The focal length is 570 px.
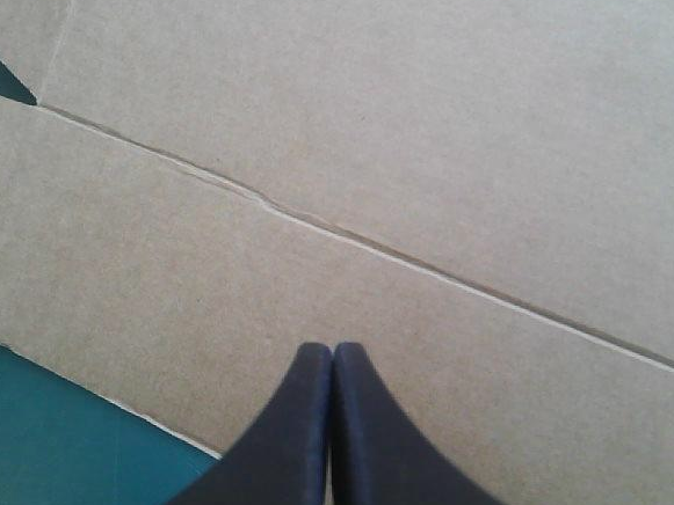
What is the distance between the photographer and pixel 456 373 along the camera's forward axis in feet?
0.702

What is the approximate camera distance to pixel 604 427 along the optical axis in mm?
204

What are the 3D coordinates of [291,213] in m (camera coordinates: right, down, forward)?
(-0.019, -0.016, 0.236)

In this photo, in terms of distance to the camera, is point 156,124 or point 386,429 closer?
point 386,429

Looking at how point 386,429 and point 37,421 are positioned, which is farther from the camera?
point 37,421

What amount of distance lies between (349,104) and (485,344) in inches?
4.51

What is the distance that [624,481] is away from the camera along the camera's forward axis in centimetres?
20.0

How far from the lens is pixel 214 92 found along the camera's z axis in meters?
0.257

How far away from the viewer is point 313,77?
0.830ft

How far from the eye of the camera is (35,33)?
27.8cm

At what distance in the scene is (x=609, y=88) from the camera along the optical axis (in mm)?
236

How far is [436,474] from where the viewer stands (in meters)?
0.075

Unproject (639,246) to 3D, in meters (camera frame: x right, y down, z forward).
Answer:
(0.112, -0.002, 0.216)

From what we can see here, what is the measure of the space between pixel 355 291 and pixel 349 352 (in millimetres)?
113

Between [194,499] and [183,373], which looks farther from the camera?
[183,373]

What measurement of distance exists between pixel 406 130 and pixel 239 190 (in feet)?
0.246

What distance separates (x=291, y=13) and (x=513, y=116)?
0.372 ft

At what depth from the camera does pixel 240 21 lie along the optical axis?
0.874 feet

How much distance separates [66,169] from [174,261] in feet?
0.228

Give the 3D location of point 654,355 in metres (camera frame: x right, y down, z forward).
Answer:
(0.111, 0.036, 0.206)

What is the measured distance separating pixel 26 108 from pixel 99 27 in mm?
52
